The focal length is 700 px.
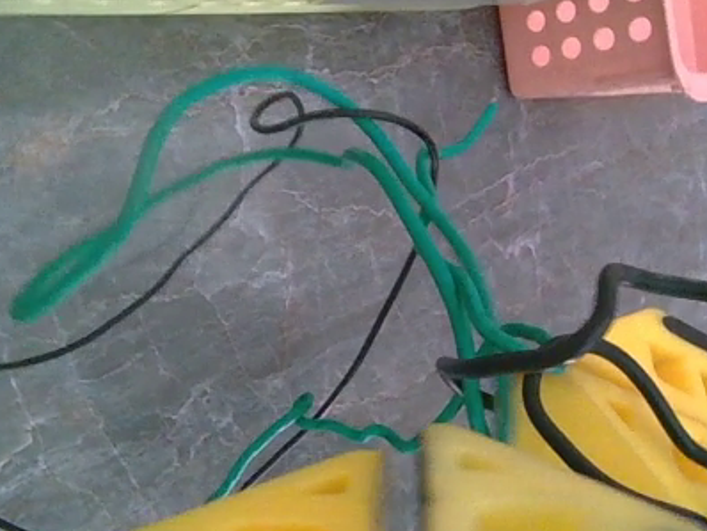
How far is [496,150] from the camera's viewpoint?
303 mm

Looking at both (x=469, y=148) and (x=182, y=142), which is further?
(x=469, y=148)

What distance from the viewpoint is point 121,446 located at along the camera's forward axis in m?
0.20

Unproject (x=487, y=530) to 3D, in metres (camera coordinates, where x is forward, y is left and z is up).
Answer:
(0.073, -0.014, -0.027)

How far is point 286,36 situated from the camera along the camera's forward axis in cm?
23.4

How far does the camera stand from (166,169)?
0.688ft

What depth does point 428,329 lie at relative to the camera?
279 mm

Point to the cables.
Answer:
(444, 265)

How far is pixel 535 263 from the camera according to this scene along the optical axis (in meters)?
0.32

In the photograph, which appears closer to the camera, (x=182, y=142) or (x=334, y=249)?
(x=182, y=142)

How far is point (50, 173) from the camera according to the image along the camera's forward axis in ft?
0.62

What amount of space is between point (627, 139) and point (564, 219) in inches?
3.02

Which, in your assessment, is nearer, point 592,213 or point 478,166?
point 478,166

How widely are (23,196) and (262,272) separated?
0.07m

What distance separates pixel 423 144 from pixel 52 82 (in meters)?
0.14

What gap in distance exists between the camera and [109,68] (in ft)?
0.65

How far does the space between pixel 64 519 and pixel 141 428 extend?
2.9 centimetres

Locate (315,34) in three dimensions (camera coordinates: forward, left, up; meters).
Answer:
(0.242, 0.013, 0.082)
